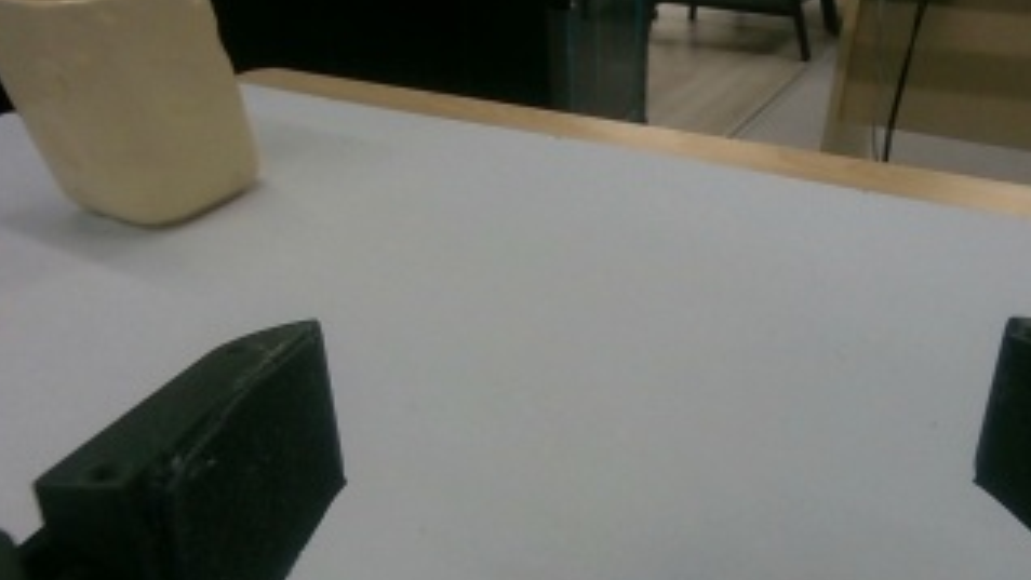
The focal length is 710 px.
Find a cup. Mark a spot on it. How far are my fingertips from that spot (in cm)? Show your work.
Where the fingertips would meet: at (664, 410), depth: about 11.2 cm
Cup: at (115, 92), depth: about 32.9 cm
Forward = object depth - fingertip depth = 32.9 - 11.2 = 21.7 cm
Right of the fingertips: about -24.1 cm
Down from the fingertips: about -13.7 cm
Distance = sqrt(forward^2 + right^2 + down^2) = sqrt(21.7^2 + (-24.1)^2 + (-13.7)^2) = 35.2 cm
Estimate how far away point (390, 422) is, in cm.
25.4
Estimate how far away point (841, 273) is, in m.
0.331
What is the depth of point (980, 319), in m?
0.299
